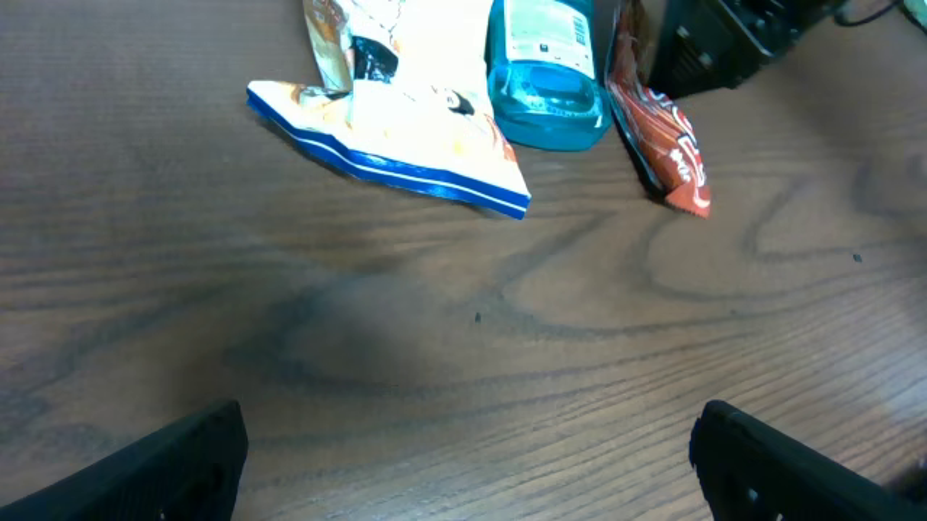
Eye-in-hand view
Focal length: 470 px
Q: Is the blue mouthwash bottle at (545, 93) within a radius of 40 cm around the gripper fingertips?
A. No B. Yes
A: B
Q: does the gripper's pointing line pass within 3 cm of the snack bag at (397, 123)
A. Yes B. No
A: B
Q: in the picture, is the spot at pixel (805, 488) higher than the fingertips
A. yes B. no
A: B
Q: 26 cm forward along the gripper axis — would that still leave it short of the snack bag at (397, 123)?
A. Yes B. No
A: B
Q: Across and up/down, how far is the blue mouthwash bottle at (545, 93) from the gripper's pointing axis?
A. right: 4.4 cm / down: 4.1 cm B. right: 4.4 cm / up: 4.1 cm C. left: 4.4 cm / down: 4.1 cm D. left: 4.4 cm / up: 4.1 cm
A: B
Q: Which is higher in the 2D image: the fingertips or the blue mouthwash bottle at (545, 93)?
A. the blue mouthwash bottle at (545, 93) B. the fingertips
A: A
